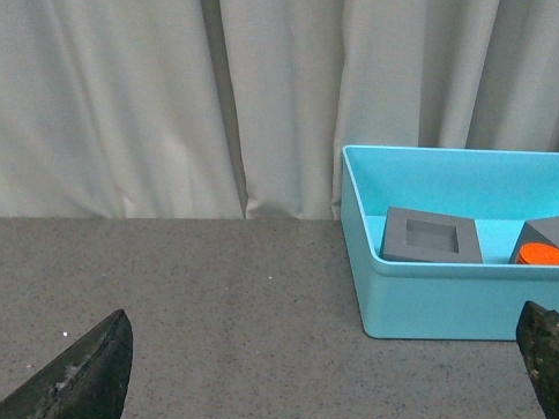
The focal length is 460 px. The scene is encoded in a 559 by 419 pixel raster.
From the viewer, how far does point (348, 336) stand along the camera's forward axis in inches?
17.65

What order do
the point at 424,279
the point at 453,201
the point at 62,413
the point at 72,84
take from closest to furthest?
1. the point at 62,413
2. the point at 424,279
3. the point at 72,84
4. the point at 453,201

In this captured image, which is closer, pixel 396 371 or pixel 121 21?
pixel 396 371

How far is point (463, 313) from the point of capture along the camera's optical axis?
42.0cm

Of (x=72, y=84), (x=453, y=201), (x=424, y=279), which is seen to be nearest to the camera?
(x=424, y=279)

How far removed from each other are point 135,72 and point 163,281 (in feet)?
0.78

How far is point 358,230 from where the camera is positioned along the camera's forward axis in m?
0.47

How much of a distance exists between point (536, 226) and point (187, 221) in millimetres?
416

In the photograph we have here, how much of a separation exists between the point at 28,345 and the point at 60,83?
29.5cm

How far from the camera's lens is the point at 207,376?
402 millimetres

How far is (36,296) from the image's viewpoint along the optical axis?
0.49 meters

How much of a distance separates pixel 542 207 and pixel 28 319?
65.0 centimetres

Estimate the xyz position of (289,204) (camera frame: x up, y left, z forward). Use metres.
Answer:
(0.006, -0.013, 0.613)

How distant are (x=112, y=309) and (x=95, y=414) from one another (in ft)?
1.39

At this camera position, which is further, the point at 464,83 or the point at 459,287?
the point at 464,83

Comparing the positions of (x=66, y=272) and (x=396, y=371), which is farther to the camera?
(x=66, y=272)

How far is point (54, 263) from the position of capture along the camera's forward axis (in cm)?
53.5

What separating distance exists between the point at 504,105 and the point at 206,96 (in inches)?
14.49

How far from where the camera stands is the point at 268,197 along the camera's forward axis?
0.60m

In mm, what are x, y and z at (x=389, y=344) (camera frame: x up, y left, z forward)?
(-131, -107, 441)

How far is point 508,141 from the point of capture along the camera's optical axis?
1.968ft

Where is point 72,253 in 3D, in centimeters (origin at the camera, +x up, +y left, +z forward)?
(-5.3, 25.1, 55.2)

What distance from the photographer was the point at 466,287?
399 mm
